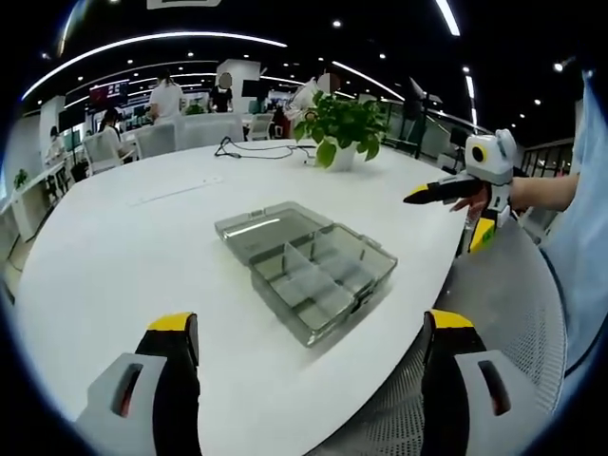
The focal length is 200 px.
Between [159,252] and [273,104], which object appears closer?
[159,252]

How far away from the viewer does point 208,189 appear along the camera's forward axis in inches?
18.42

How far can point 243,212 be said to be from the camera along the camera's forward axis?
1.290 feet

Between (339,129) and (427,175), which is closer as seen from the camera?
(339,129)

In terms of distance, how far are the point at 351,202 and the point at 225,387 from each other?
0.463 m

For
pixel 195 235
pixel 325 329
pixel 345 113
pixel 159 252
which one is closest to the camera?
pixel 325 329

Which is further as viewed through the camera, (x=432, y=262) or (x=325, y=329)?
(x=432, y=262)

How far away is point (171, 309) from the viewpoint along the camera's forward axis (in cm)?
18.4

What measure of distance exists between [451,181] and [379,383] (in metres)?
0.292

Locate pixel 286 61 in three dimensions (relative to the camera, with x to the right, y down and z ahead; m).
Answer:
(-0.612, -4.513, 4.052)

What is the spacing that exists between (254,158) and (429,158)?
533.4cm

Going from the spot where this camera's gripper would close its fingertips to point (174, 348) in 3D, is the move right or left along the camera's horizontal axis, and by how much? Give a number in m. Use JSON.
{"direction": "left", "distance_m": 0.061}

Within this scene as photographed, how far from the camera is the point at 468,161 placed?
0.710 feet

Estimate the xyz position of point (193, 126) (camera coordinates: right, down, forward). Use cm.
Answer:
(-66.6, -57.7, 91.0)

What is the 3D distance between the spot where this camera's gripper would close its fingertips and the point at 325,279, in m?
0.092

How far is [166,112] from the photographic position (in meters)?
1.477

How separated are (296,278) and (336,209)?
0.237 m

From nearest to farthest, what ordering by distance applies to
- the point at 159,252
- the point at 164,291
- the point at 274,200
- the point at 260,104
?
the point at 164,291 → the point at 159,252 → the point at 274,200 → the point at 260,104

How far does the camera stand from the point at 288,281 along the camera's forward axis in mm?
256

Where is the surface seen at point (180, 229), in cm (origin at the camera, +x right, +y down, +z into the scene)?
(-23.7, 0.4, 31.4)

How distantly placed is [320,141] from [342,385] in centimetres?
69.0

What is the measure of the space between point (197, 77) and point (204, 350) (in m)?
6.296

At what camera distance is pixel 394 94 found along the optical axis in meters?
4.050

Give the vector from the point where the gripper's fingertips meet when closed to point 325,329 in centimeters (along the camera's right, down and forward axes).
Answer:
(1.1, 3.2, 4.6)

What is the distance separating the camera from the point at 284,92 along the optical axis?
14.923ft

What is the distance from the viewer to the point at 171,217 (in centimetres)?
34.4

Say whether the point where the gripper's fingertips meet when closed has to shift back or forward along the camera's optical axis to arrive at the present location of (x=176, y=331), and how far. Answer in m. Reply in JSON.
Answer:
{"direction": "back", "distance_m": 0.046}
